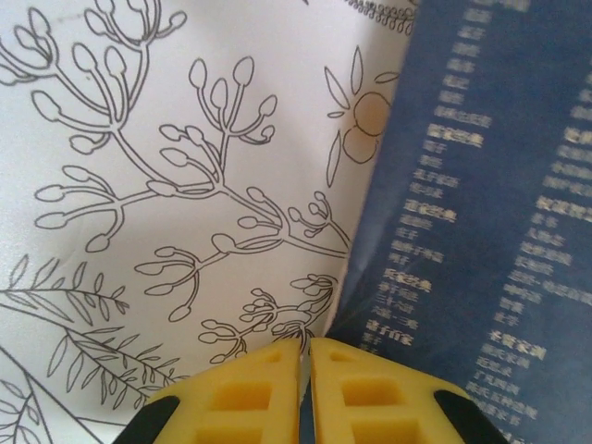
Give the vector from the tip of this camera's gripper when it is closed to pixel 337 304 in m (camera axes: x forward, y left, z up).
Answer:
(0.004, -0.009, 0.012)

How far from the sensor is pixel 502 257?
80mm

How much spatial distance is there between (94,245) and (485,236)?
3.33 inches

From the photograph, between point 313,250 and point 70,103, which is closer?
point 70,103

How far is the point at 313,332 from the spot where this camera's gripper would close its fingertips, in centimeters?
0.6

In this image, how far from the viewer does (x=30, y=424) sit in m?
0.08

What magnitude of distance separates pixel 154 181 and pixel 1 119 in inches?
1.08

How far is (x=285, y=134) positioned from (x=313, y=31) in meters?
0.02

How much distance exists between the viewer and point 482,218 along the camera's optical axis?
81mm

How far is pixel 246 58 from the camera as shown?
0.08m

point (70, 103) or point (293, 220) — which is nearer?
point (70, 103)

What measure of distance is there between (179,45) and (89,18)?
16mm

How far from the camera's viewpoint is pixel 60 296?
0.07 meters

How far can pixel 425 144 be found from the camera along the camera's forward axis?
0.08m

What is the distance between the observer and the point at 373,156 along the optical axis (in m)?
0.09

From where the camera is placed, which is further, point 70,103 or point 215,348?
point 215,348

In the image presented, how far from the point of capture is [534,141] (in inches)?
3.02

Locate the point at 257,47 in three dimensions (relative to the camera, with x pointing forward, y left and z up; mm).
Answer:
(76, 9, 37)

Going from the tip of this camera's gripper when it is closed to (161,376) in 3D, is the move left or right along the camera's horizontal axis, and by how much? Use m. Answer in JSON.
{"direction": "left", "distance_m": 0.035}

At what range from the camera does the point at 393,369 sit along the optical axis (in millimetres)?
72

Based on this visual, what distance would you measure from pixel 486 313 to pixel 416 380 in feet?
0.09

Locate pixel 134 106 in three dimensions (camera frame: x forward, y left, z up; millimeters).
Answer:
(71, 33, 23)

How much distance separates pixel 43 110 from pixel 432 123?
79 millimetres

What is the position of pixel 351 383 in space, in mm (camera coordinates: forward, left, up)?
(70, -10, -31)
